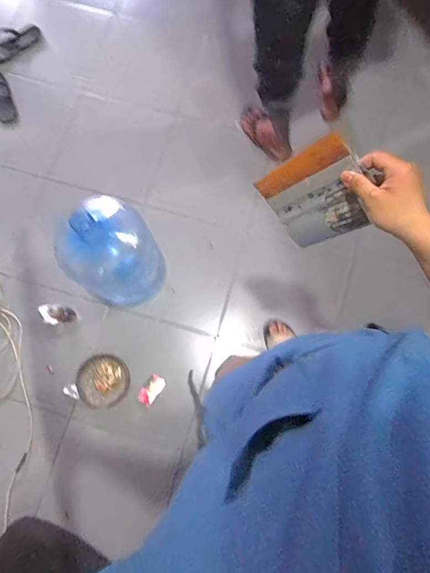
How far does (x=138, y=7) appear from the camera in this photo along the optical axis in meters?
1.592

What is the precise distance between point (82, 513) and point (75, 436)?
233mm

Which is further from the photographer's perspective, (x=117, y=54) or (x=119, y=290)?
(x=117, y=54)

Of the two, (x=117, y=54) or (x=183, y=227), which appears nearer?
(x=183, y=227)

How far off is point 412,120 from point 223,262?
3.137ft

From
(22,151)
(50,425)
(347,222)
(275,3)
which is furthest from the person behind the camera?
(22,151)

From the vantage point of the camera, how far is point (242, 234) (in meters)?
1.358

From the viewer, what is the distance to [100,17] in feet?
5.228

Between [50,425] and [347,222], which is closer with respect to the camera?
[347,222]

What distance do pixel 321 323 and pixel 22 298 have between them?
1.078 metres

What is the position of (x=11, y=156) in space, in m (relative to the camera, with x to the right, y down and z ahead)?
(-0.825, -0.527, 1.507)

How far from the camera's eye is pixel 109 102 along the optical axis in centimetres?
155.7

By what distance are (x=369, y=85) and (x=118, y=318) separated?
1325 millimetres

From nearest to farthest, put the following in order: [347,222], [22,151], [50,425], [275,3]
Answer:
1. [347,222]
2. [275,3]
3. [50,425]
4. [22,151]

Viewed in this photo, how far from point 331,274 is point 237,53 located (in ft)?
3.141

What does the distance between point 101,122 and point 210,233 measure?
70.1 cm

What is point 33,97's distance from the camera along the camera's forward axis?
152.8cm

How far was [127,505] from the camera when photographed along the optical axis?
3.950 ft

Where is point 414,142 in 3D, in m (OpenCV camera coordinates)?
(0.822, -0.595, 1.531)

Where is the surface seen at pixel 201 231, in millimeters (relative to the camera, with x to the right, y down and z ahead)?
(-49, -200, 1351)

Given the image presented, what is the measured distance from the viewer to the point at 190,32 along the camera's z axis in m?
1.527

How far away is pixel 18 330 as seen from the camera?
131.7 cm

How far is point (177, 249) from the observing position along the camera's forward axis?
1.341 m
